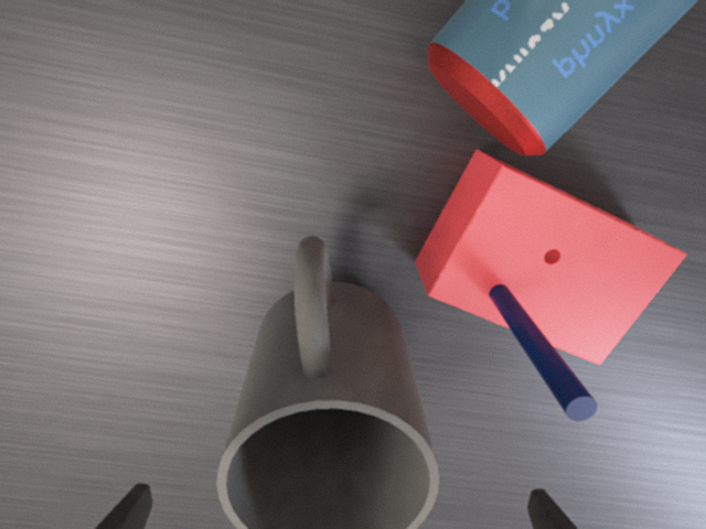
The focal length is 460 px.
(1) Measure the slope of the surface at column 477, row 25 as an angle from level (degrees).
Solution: 54
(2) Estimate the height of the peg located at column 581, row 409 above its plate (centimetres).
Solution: 7
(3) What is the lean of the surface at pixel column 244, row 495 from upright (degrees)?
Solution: 0
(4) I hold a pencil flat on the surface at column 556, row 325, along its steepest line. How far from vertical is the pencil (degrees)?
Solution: 90
